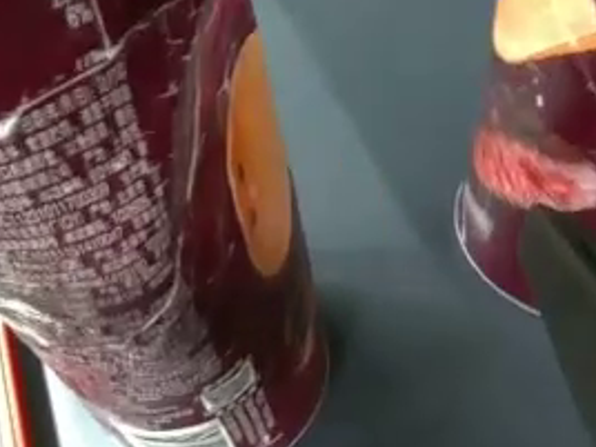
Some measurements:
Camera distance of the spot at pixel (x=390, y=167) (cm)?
roughly 24.1 cm
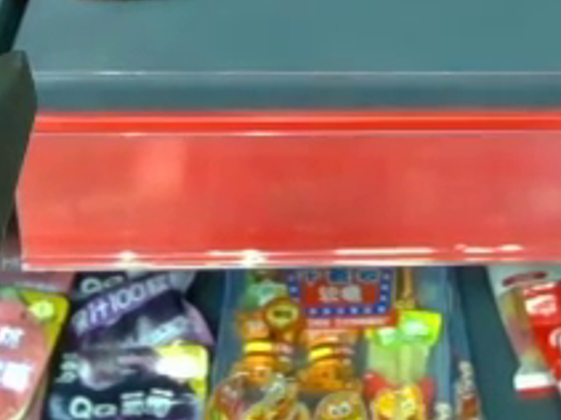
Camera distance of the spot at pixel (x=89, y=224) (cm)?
roughly 21.5 cm
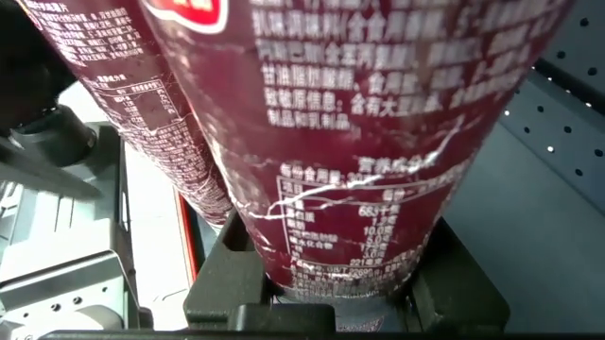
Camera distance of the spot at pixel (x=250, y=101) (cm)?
roughly 4.0 cm
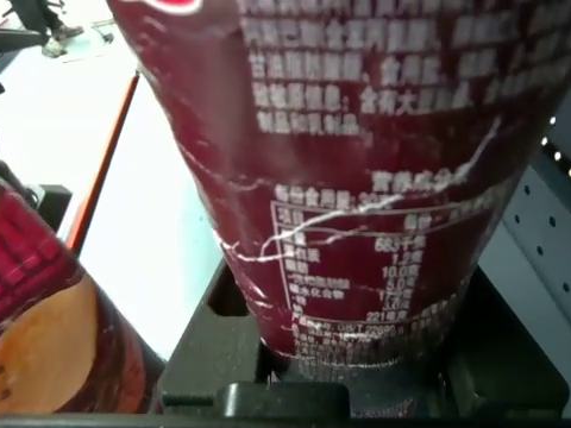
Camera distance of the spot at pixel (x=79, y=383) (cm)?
roughly 14.3 cm
